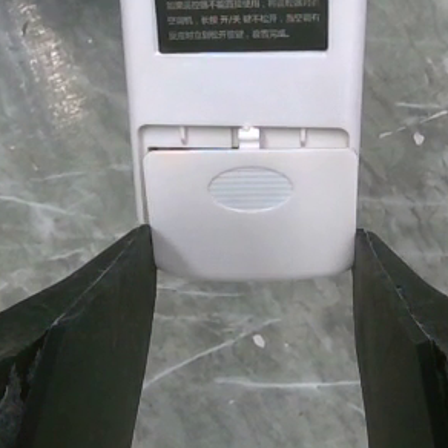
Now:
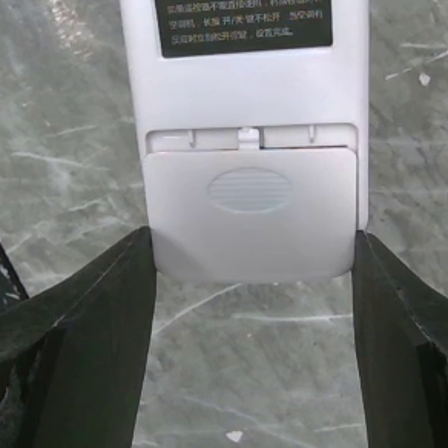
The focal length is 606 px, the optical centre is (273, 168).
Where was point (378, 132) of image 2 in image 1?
[371, 190]
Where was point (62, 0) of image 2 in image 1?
[60, 45]
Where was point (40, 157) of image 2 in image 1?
[24, 201]
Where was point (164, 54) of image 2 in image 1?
[161, 49]
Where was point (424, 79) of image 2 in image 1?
[418, 138]
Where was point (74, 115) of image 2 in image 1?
[63, 160]
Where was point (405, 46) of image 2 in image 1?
[400, 105]
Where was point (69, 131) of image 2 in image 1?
[57, 176]
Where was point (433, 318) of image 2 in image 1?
on the gripper
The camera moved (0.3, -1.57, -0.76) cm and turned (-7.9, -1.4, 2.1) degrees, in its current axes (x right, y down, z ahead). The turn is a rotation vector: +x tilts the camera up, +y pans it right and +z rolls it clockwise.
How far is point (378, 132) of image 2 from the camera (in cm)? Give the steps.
Match in image 1: (371, 190)
Lens distortion: small
With the camera's turn undone = (371, 190) rotated by (7.9, 1.4, -2.1) degrees = (386, 102)
Shift in y = 102 - 132 = -30 px
Pixels from centre = 102 - 168 = -66 px
Depth = (focal length × move down - pixels from centre × move ahead) / shift = (606 × (-1.57) - (-66) × (-0.76)) / (-30) = (-951.42 - 50.16) / (-30) = -1001.58 / (-30) = 33.4 cm
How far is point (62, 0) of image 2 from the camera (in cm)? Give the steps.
Match in image 1: (60, 45)
Lens distortion: small
With the camera's turn undone = (60, 45) rotated by (7.9, 1.4, -2.1) degrees = (63, -36)
Shift in y = -36 - 0 = -36 px
Pixels from centre = -36 - 168 = -204 px
Depth = (focal length × move down - pixels from centre × move ahead) / shift = (606 × (-1.57) - (-204) × (-0.76)) / (-36) = (-951.42 - 155.04) / (-36) = -1106.46 / (-36) = 30.7 cm
